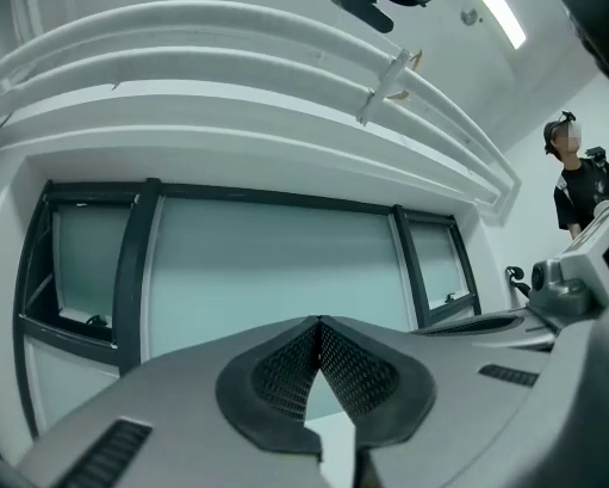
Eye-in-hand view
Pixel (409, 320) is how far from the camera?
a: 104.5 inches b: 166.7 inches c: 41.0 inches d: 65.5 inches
c
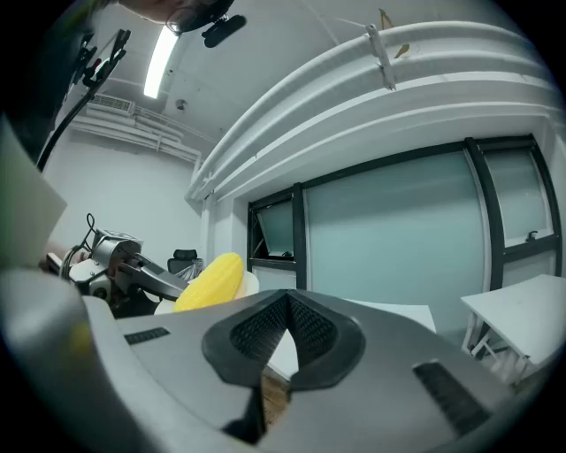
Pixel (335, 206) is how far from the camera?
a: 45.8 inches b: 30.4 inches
a
